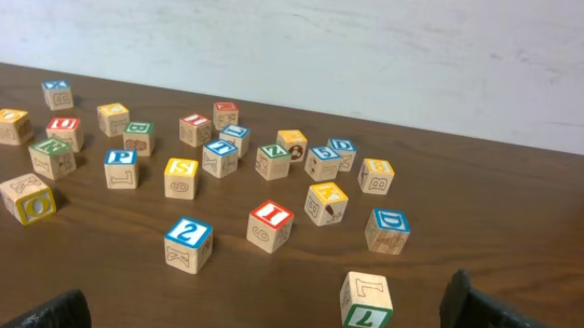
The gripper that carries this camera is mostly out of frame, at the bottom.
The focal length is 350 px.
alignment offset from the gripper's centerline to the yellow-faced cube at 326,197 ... Right: 0.062m; down: 0.077m
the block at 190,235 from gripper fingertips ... 0.192m
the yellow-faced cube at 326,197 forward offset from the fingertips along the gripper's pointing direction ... 0.241m
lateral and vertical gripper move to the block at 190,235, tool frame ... Left: 0.058m; down: 0.076m
